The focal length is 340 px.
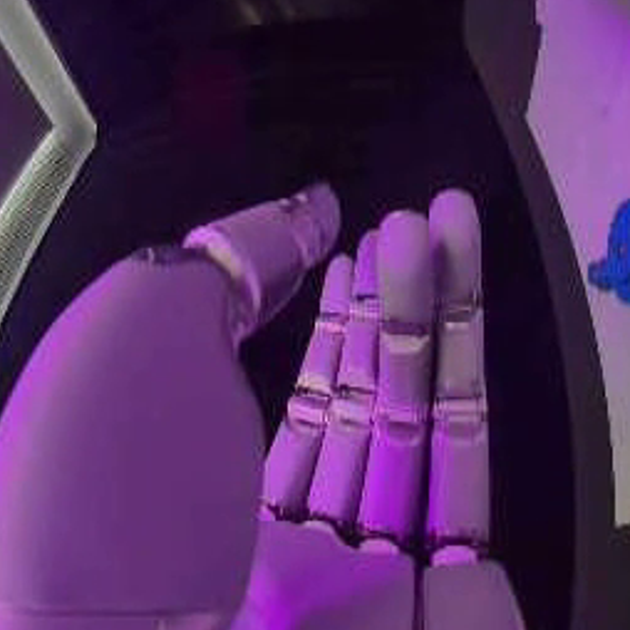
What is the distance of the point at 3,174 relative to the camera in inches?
48.07

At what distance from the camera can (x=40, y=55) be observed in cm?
137.4

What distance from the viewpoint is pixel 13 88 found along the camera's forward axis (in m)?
1.226

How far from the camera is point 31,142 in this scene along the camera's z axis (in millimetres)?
1380

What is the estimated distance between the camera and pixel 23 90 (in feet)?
4.240
